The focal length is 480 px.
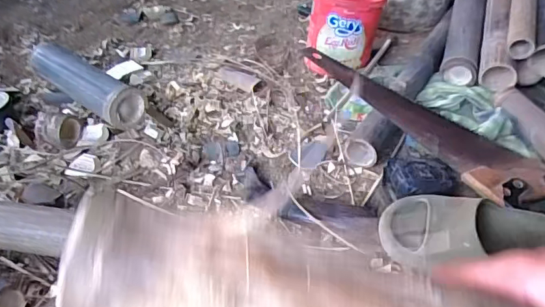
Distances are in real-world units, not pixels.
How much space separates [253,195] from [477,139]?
357mm

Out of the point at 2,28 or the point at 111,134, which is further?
the point at 2,28

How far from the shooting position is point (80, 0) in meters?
1.23

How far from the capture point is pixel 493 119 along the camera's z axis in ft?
2.54

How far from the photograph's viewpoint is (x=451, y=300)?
9.61 inches

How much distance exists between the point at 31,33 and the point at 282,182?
739 millimetres

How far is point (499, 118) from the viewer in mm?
773

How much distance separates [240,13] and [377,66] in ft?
1.25

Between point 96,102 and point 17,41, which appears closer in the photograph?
point 96,102

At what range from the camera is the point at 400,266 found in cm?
58.7

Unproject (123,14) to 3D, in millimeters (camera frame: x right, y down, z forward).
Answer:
(-364, -340, 1169)

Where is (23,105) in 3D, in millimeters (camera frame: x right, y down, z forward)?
(-450, -86, 860)

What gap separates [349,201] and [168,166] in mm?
273

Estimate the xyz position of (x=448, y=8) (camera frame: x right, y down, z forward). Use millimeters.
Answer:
(419, -345, 1154)

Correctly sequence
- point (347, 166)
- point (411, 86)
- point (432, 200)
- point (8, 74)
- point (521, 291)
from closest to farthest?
point (521, 291) → point (432, 200) → point (347, 166) → point (411, 86) → point (8, 74)

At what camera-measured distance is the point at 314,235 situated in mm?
636

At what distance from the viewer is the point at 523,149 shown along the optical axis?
29.88 inches

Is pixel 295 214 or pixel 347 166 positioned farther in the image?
pixel 347 166

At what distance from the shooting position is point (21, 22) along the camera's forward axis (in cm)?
111.4

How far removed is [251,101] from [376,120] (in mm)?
233

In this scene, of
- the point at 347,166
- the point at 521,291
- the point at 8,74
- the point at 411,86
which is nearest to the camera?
the point at 521,291

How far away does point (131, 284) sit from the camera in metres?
0.21

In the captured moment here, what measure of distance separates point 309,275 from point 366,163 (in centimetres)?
51.7
